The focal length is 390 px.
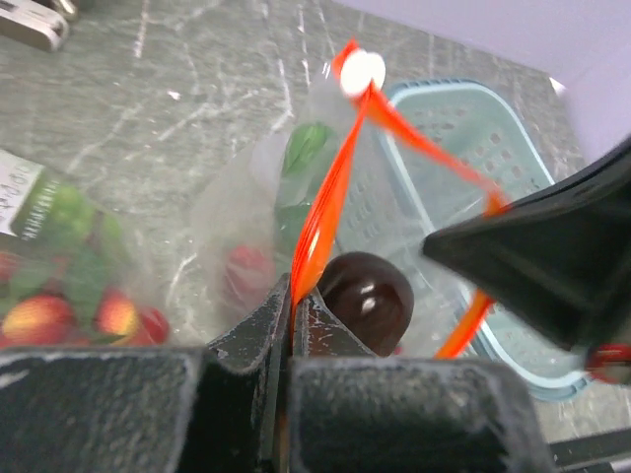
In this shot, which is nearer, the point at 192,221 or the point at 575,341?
the point at 575,341

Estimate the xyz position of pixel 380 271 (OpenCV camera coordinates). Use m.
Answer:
(0.037, 0.018, 0.216)

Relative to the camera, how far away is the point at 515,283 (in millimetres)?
171

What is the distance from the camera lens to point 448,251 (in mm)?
188

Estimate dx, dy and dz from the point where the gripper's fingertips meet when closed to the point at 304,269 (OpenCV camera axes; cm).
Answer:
(-0.4, -1.0, -3.4)

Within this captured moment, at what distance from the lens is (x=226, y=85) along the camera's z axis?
497 millimetres

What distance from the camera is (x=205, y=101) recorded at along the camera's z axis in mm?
476

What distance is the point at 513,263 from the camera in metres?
0.17

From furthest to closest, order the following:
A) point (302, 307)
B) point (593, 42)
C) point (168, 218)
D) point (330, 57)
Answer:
point (593, 42) > point (330, 57) > point (168, 218) > point (302, 307)

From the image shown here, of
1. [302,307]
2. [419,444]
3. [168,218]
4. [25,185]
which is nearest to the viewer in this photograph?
[419,444]

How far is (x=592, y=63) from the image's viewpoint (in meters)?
0.82

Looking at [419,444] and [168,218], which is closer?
[419,444]

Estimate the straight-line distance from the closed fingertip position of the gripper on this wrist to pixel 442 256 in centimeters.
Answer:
7.6

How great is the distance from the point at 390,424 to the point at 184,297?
0.37 m

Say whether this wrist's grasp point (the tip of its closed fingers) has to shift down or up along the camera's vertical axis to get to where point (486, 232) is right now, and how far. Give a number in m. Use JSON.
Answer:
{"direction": "up", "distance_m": 0.022}

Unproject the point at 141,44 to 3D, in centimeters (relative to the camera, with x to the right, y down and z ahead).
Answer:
(-21.3, -23.9, 47.1)

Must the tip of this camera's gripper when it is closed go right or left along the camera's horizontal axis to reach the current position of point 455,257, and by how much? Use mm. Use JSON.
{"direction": "right", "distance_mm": 67}

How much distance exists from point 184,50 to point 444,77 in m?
0.45

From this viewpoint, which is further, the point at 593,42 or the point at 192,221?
the point at 593,42

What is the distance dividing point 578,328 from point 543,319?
13 mm

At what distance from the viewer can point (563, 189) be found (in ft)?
0.51

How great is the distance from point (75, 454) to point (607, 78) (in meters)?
1.05

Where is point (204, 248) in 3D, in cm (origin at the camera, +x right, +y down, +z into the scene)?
(-11.5, 1.0, 40.4)

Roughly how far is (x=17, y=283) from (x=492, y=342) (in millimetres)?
329

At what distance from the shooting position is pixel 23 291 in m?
0.24

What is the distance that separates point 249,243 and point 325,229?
0.29 meters

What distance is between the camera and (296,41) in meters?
0.58
